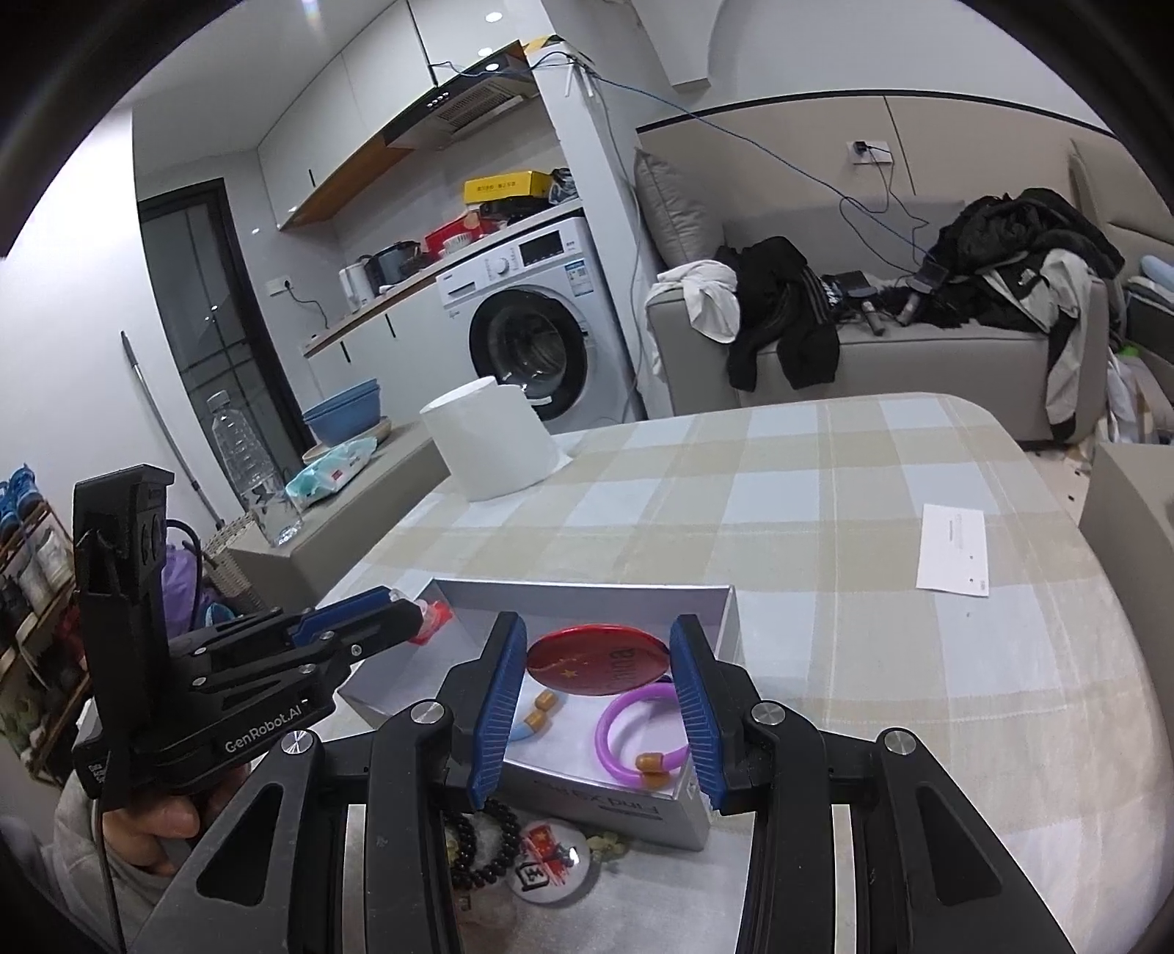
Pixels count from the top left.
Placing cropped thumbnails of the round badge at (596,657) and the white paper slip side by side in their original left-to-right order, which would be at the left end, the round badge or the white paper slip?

the round badge

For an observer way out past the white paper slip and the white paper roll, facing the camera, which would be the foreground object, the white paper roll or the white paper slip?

the white paper roll

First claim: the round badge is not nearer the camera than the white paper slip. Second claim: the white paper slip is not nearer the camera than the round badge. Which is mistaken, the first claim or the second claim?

the first claim

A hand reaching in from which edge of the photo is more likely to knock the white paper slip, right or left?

right

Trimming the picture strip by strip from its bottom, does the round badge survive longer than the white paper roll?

no

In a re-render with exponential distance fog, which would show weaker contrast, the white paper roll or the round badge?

the white paper roll

